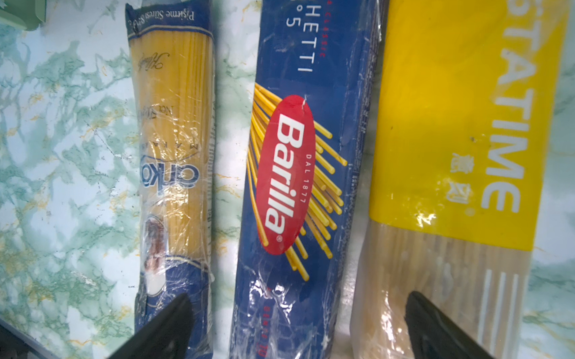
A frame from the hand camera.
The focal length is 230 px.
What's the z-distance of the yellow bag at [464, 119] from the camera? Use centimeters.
Approximately 10.3 cm.
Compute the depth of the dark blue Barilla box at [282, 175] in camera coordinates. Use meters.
0.126 m or so.
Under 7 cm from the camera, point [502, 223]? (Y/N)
N.
